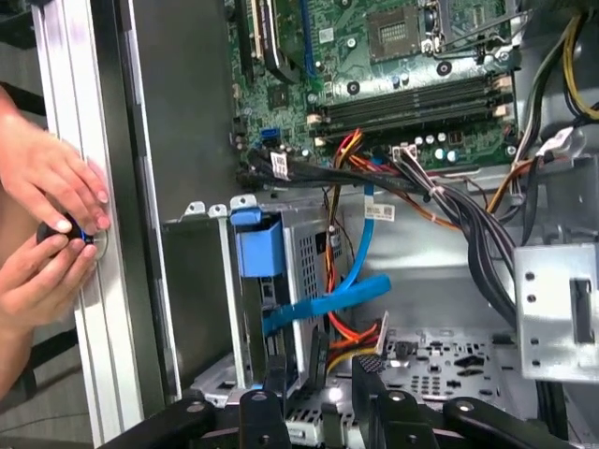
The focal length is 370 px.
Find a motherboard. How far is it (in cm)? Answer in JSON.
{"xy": [400, 70], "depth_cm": 31.0}
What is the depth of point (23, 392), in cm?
65.1
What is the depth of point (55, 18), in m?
0.469
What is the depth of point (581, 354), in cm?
15.9
